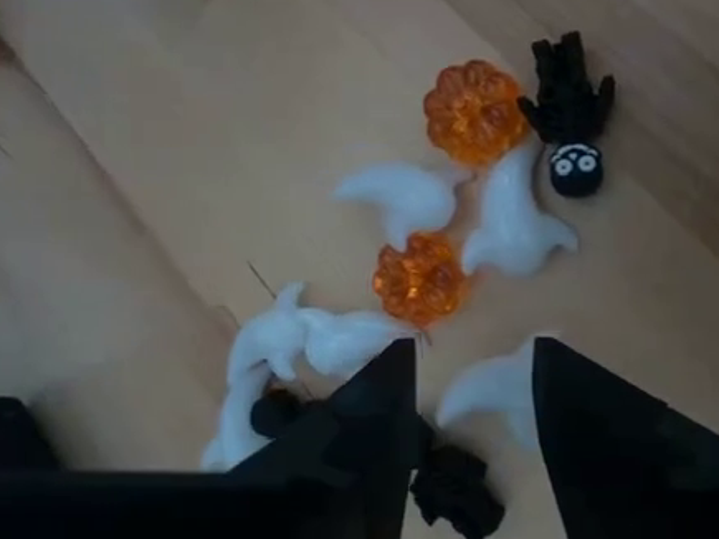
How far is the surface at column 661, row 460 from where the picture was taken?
5.7 centimetres

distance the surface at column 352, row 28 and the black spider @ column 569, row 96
6.4 centimetres

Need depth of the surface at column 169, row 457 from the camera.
18.7 centimetres

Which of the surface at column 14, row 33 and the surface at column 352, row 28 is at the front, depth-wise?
the surface at column 352, row 28

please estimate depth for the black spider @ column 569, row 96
11.1 centimetres

